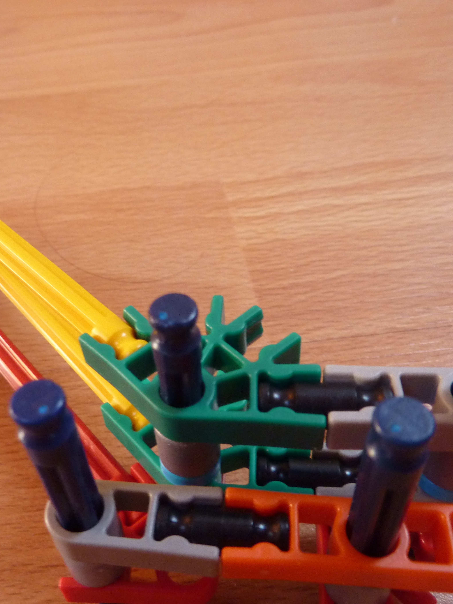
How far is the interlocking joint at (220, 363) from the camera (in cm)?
8.6
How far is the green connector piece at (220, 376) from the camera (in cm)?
8.6
